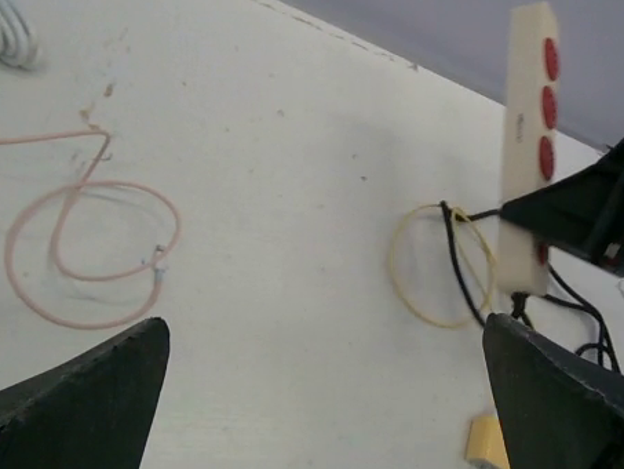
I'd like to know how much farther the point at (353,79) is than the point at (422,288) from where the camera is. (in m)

0.082

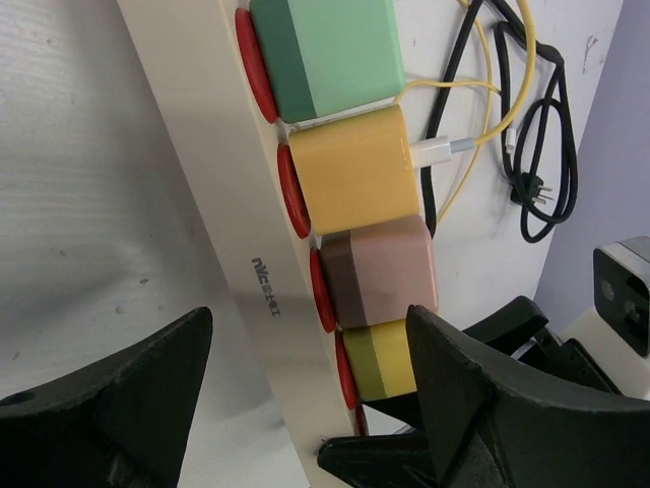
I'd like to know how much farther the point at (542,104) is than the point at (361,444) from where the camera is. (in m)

0.246

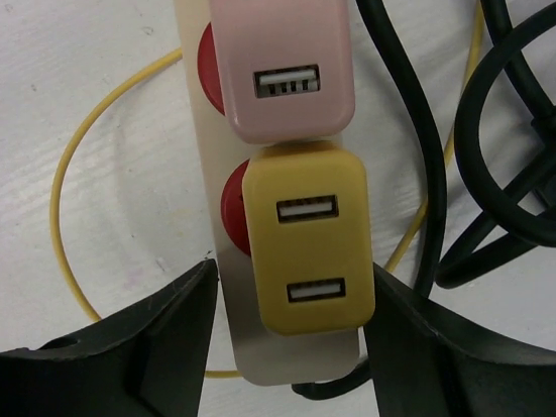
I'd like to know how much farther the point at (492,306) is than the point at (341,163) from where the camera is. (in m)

0.092

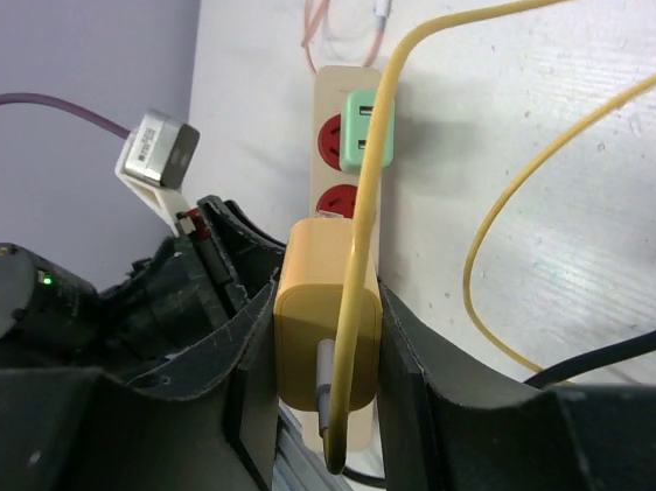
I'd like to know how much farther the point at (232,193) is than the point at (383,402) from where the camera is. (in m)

0.398

